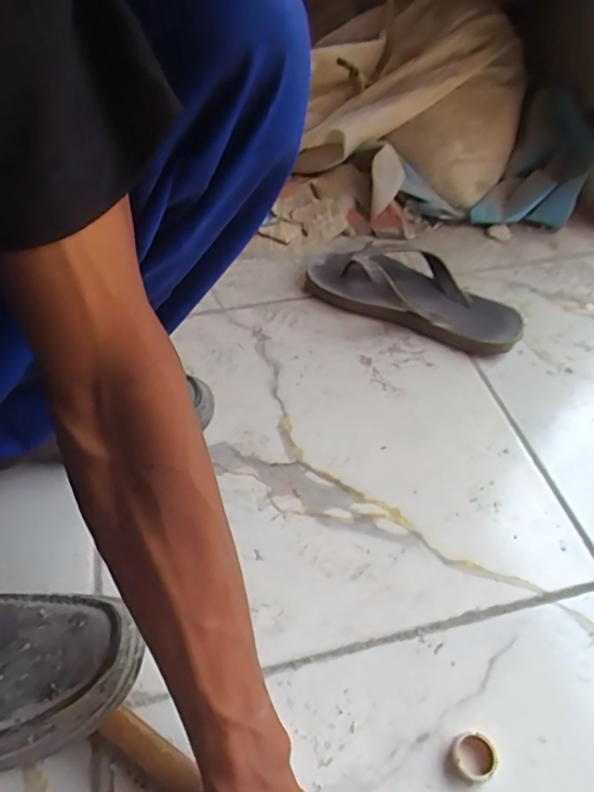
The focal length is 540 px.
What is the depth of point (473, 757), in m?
0.342
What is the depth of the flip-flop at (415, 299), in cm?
63.9
